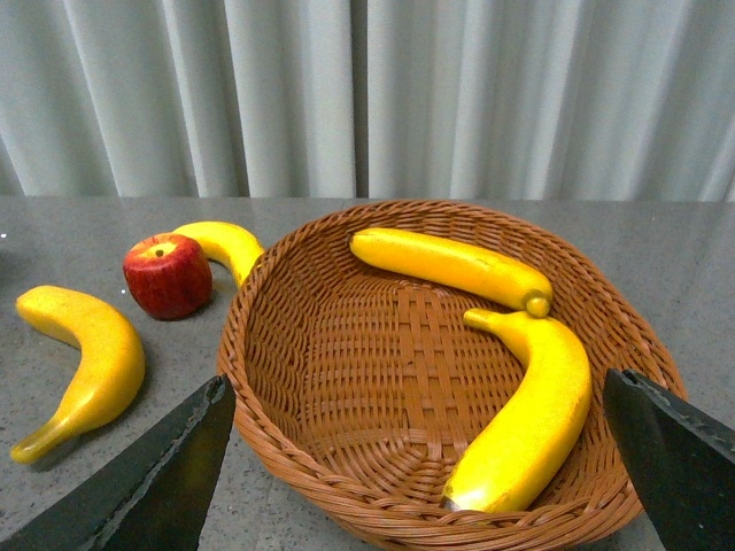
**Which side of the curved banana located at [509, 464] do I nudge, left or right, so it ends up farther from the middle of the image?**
Left

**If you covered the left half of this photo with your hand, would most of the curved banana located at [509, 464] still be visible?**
Yes

